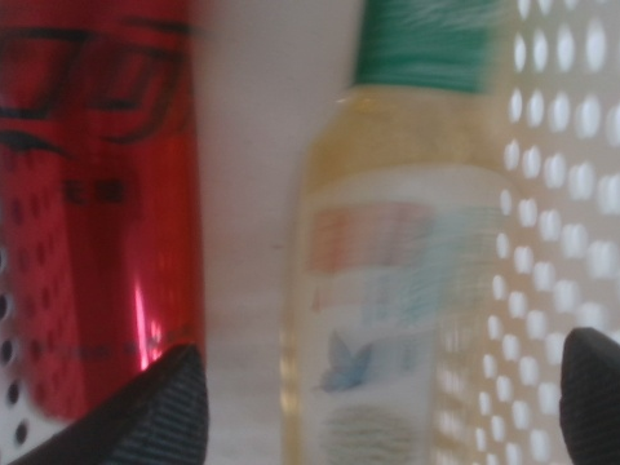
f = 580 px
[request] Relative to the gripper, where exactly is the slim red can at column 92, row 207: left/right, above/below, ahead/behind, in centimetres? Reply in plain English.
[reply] 8.9 centimeters to the left, 1.4 centimeters up and 7.1 centimeters forward in the gripper frame.
